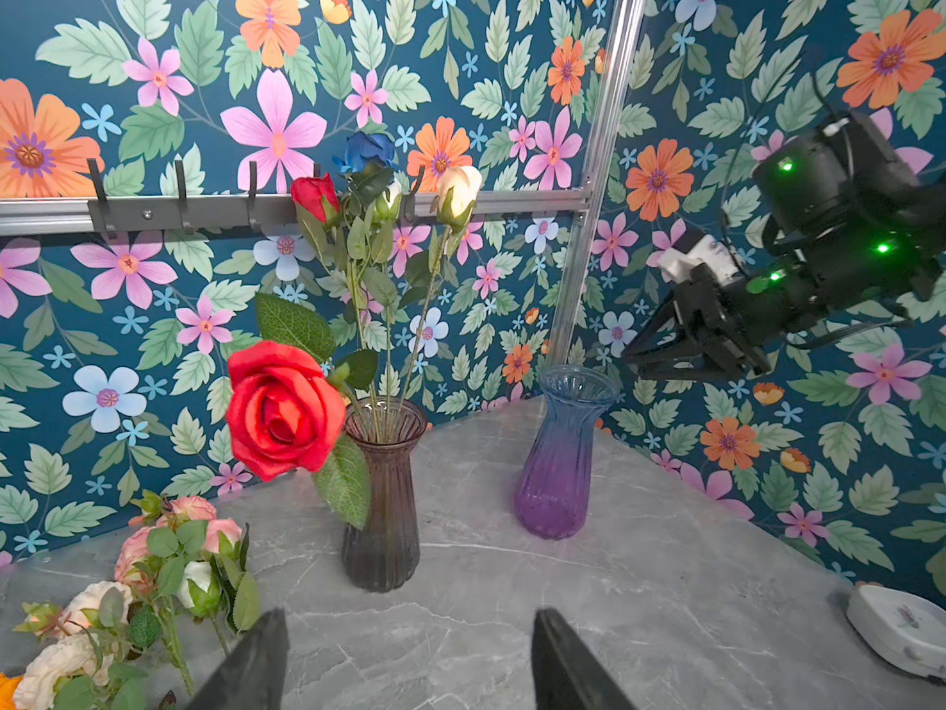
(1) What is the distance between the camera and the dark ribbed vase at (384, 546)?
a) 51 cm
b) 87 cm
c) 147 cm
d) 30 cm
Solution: a) 51 cm
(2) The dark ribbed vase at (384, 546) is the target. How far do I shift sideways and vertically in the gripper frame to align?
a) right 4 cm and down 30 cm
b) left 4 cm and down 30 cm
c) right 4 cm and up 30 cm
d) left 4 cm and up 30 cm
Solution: b) left 4 cm and down 30 cm
